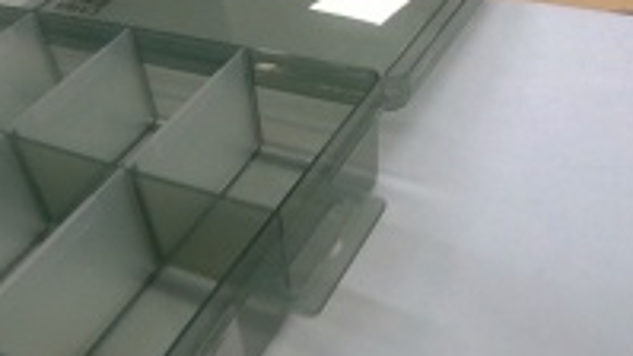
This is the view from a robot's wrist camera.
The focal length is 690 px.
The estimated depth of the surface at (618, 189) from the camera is 23 cm.
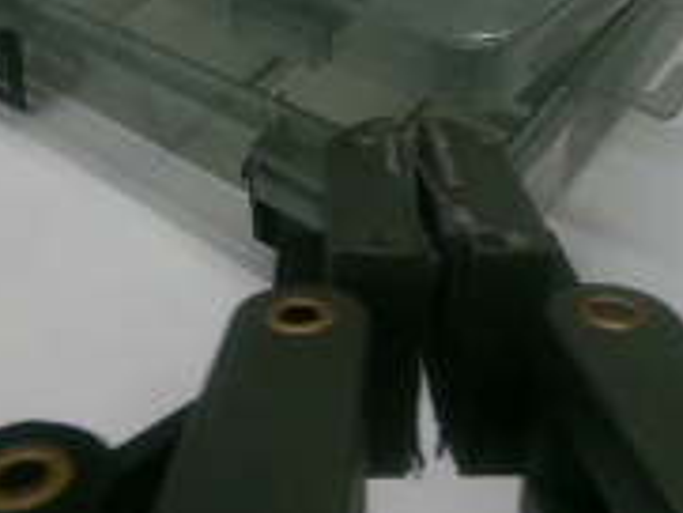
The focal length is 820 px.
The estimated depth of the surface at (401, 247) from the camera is 8 cm.
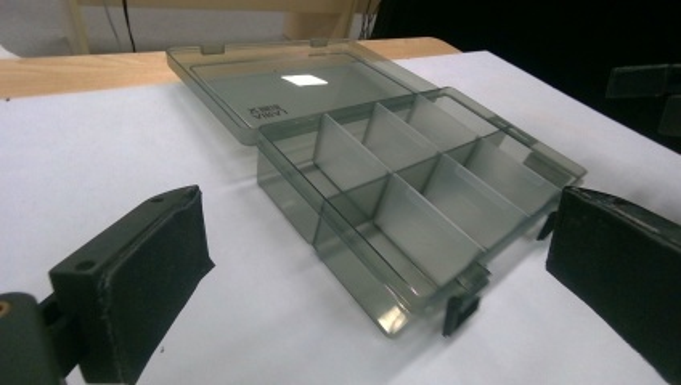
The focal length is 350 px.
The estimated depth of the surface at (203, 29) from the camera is 208 cm.
